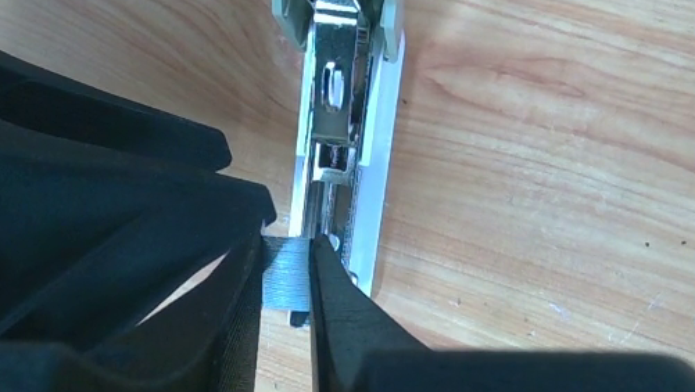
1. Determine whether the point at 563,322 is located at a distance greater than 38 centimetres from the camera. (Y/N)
N
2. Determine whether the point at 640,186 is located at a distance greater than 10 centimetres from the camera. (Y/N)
Y
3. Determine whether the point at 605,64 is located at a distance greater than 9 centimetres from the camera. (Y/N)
Y
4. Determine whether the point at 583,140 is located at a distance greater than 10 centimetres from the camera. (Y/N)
Y
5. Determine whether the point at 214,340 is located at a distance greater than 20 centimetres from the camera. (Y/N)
N
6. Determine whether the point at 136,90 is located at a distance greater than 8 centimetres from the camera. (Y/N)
Y
